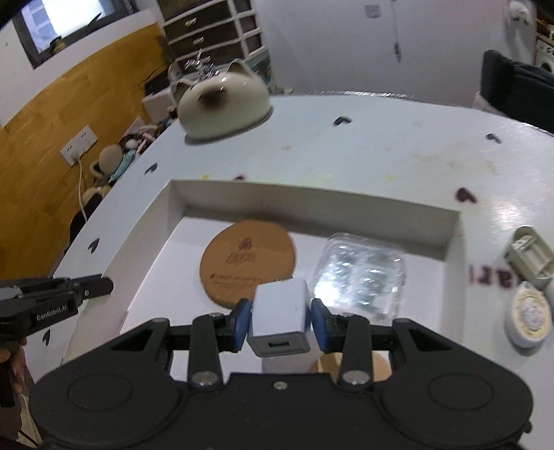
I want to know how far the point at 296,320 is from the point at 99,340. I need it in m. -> 0.242
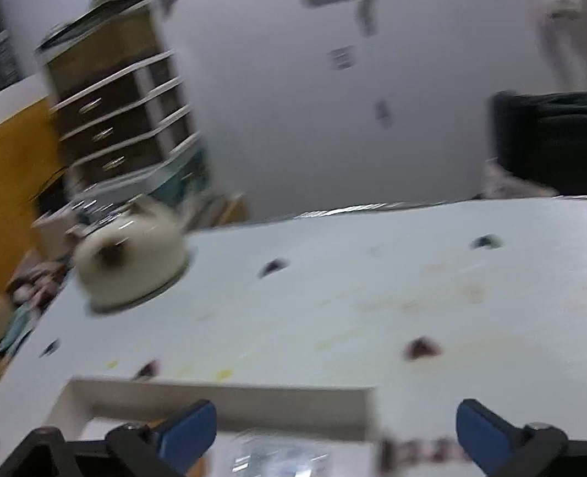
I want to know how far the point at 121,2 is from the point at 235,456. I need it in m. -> 1.089
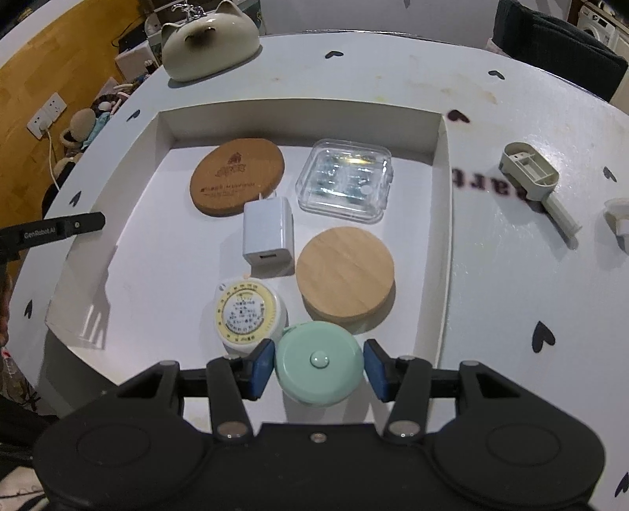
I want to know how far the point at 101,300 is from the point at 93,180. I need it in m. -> 0.222
